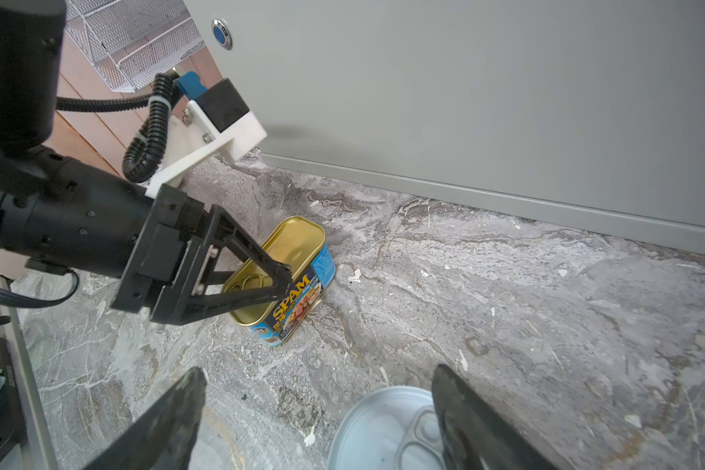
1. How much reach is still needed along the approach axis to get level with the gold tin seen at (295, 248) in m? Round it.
About 0.13m
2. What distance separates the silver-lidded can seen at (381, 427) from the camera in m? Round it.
About 0.13m
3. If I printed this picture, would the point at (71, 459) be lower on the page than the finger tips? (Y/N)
Y
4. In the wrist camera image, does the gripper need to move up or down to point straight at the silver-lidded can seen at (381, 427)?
Down
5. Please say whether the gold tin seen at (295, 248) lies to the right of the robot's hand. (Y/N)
N
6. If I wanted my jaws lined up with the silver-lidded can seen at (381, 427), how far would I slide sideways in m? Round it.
0.03m to the right
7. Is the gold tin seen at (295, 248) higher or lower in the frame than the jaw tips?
Higher
